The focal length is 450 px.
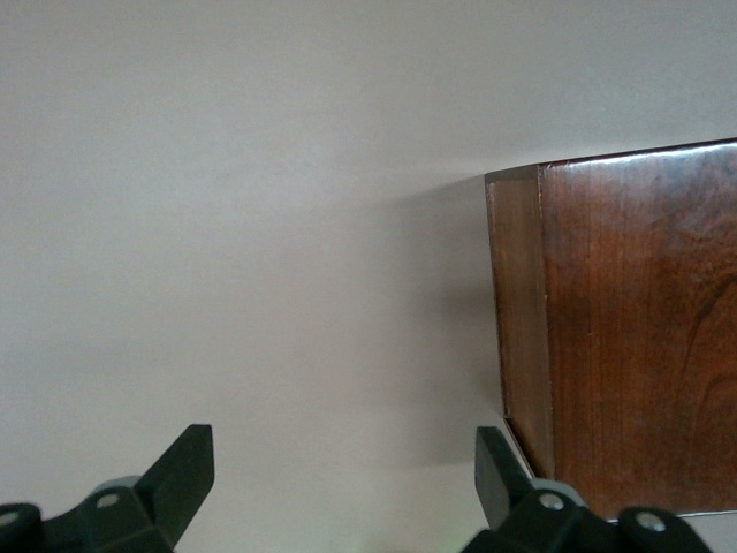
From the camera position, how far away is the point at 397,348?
625 mm

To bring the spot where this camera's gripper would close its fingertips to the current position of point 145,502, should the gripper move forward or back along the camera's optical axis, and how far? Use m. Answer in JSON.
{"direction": "back", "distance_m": 0.053}

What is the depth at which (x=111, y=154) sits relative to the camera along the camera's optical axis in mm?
591

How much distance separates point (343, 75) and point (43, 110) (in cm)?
40.0

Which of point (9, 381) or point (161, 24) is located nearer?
point (161, 24)

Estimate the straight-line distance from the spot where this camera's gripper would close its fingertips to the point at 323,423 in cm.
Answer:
51.2

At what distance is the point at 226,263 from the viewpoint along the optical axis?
0.61 m

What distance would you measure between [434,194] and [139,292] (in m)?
0.43

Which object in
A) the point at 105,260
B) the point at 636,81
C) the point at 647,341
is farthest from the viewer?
the point at 105,260

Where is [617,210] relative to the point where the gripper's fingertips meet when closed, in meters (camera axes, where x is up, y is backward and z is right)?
(0.122, -0.206, 0.216)

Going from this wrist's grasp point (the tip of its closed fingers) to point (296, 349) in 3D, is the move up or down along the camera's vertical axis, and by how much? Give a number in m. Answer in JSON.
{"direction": "down", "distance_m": 0.034}

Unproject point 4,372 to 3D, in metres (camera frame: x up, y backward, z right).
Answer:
(-0.135, -0.657, -0.546)

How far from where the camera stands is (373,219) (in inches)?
23.33

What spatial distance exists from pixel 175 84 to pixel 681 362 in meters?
0.64

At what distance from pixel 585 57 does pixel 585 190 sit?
27.9cm

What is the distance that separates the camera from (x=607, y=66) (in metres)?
0.55

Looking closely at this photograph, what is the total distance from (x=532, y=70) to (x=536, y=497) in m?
0.57

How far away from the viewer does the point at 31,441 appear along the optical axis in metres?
0.68

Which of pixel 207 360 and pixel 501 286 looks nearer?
pixel 501 286

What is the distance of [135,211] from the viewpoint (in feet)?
1.98

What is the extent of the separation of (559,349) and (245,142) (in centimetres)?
45.0

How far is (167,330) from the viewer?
634 millimetres

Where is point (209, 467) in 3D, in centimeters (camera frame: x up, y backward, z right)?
(-6.3, -15.2, -5.6)

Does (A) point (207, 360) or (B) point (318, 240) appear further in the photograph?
(A) point (207, 360)

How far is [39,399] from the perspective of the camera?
663 millimetres

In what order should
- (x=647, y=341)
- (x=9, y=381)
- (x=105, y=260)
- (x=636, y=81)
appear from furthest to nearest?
1. (x=9, y=381)
2. (x=105, y=260)
3. (x=636, y=81)
4. (x=647, y=341)

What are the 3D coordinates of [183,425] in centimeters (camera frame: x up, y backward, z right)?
(-21.5, -66.1, -28.1)
